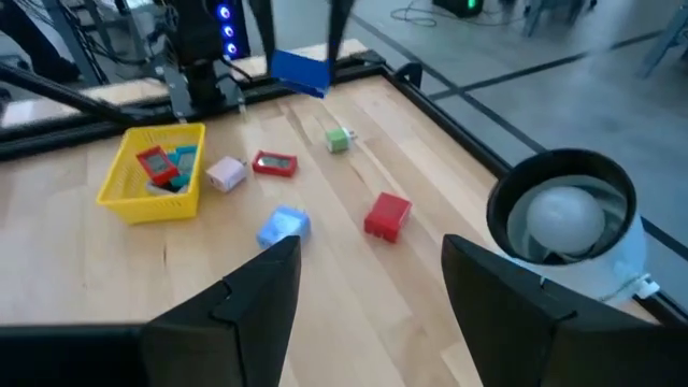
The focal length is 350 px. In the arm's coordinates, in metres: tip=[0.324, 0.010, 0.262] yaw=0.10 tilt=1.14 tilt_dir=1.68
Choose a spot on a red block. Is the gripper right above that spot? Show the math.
Red block: pixel (388, 215)
Where the gripper would land: below the picture
Offset right in the picture ≈ 0.045 m
Offset up in the picture ≈ 0.232 m
Picture right, in the arm's axes = (cos(yaw), sin(yaw)) = (cos(0.10), sin(0.10)) = (0.995, 0.100)
Picture up, in the arm's axes = (-sin(yaw), cos(yaw)) = (-0.100, 0.995)
Move = offset right × picture right + offset up × picture up = 0.045 × (0.995, 0.100) + 0.232 × (-0.100, 0.995) = (0.022, 0.235) m
New position = tip + move = (0.324, 0.010) + (0.022, 0.235) = (0.346, 0.245) m
Length of the move = √(0.022² + 0.235²) = 0.236 m
Lined up (within 0.02 m)? 0.236 ≥ 0.02, so no
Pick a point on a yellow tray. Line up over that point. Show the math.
Yellow tray: pixel (140, 208)
Where the gripper would land: below the picture
Offset right in the picture ≈ -0.267 m
Offset up in the picture ≈ 0.226 m
Picture right, in the arm's axes = (cos(yaw), sin(yaw)) = (cos(0.10), sin(0.10)) = (0.995, 0.100)
Picture up, in the arm's axes = (-sin(yaw), cos(yaw)) = (-0.100, 0.995)
Move = offset right × picture right + offset up × picture up = -0.267 × (0.995, 0.100) + 0.226 × (-0.100, 0.995) = (-0.288, 0.198) m
New position = tip + move = (0.324, 0.010) + (-0.288, 0.198) = (0.036, 0.208) m
Length of the move = √((-0.288)² + 0.198²) = 0.349 m
Lined up before the move (within 0.02 m)? 0.349 ≥ 0.02, so no
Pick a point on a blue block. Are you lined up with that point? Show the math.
Blue block: pixel (287, 221)
Where the gripper would land: below the picture
Offset right in the picture ≈ -0.083 m
Offset up in the picture ≈ 0.218 m
Picture right, in the arm's axes = (cos(yaw), sin(yaw)) = (cos(0.10), sin(0.10)) = (0.995, 0.100)
Picture up, in the arm's axes = (-sin(yaw), cos(yaw)) = (-0.100, 0.995)
Move = offset right × picture right + offset up × picture up = -0.083 × (0.995, 0.100) + 0.218 × (-0.100, 0.995) = (-0.104, 0.209) m
New position = tip + move = (0.324, 0.010) + (-0.104, 0.209) = (0.220, 0.219) m
Length of the move = √((-0.104)² + 0.209²) = 0.233 m
Lined up (within 0.02 m)? 0.233 ≥ 0.02, so no
